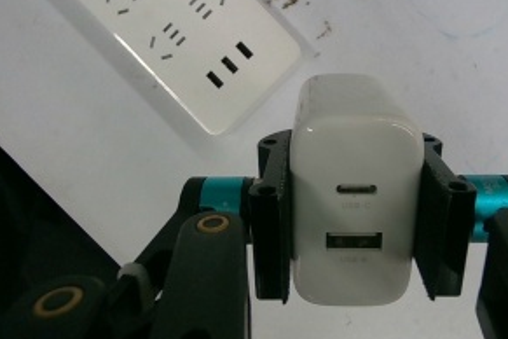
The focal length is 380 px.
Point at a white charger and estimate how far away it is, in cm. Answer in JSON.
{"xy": [356, 138], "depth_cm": 8.5}
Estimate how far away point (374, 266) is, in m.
0.10
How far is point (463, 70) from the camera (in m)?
0.28
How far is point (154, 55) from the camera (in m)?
0.26
